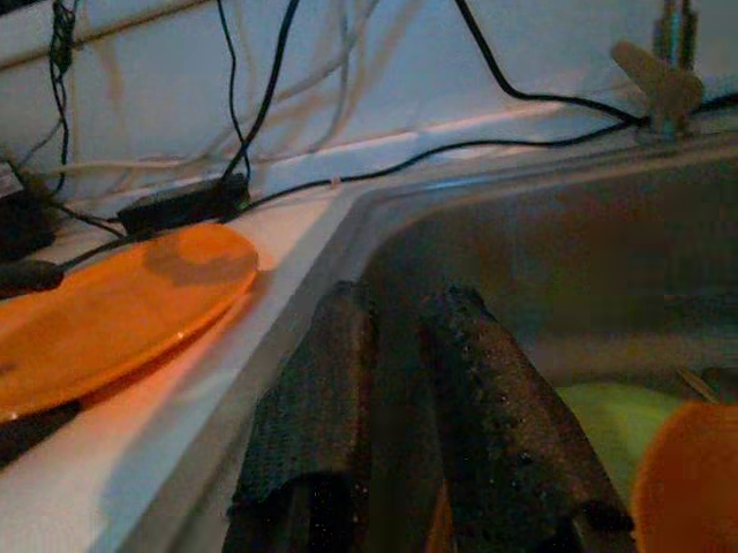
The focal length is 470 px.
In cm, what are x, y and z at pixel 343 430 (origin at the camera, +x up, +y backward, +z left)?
(-2.0, -5.9, 0.3)

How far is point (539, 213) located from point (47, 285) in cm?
32.4

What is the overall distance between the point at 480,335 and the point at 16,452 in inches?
8.82

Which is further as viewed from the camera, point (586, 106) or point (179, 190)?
point (179, 190)

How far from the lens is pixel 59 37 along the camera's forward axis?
45.0 cm

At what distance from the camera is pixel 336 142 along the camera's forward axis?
1.544 ft

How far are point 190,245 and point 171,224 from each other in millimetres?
124

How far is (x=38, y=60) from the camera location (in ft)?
1.595

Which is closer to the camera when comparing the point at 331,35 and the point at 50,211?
the point at 331,35

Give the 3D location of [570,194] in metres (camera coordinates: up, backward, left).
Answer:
(0.060, -0.351, -0.154)

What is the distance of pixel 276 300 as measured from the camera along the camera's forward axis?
281 millimetres

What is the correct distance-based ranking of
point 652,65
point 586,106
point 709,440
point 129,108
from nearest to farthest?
1. point 709,440
2. point 652,65
3. point 586,106
4. point 129,108

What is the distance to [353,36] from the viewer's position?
1.360 ft

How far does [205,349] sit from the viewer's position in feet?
0.803

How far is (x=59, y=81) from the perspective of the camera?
49.3 cm

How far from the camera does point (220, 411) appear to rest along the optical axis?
0.190 m

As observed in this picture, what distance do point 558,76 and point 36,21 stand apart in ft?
1.649

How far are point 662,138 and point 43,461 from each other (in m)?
0.445

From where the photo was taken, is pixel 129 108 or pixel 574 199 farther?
pixel 129 108

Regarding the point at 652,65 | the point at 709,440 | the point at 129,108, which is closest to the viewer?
the point at 709,440

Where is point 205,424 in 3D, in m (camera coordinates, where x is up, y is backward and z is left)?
(-0.062, -0.185, 0.066)

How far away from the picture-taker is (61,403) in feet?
0.696

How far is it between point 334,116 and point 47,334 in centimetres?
30.8
